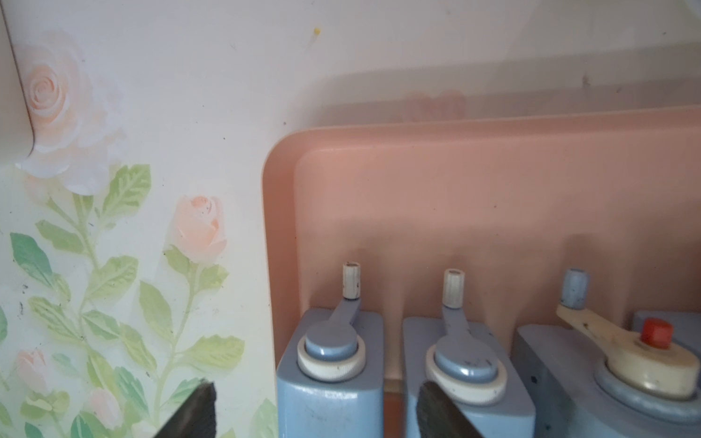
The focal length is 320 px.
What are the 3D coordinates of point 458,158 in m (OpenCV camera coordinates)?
(0.064, -0.034, 0.198)

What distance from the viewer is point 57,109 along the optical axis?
214 millimetres

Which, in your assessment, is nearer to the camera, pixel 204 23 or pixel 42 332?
pixel 204 23

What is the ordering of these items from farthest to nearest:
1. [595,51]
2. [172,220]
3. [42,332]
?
[42,332] > [172,220] > [595,51]

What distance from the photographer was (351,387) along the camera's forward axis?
150 millimetres

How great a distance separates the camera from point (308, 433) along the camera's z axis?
0.500ft

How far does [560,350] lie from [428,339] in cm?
6.8

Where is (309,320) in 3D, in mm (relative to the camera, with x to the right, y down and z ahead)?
(-28, 63, 209)

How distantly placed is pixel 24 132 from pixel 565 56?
1.186ft

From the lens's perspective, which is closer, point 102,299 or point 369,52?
point 369,52

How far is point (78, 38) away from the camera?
20.3 cm

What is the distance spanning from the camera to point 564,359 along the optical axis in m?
0.175

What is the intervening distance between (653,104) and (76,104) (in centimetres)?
36.6

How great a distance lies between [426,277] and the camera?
0.697 ft

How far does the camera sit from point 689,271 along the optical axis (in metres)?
0.200

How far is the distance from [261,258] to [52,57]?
20.7 cm

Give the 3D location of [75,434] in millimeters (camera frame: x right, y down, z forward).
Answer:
(-259, 188, 271)

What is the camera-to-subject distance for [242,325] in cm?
23.5

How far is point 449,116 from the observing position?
19.7 cm

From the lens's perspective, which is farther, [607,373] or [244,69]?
[244,69]

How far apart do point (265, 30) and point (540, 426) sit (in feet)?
0.855

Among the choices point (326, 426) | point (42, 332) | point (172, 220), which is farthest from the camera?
point (42, 332)

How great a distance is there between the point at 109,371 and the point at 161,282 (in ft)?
0.330
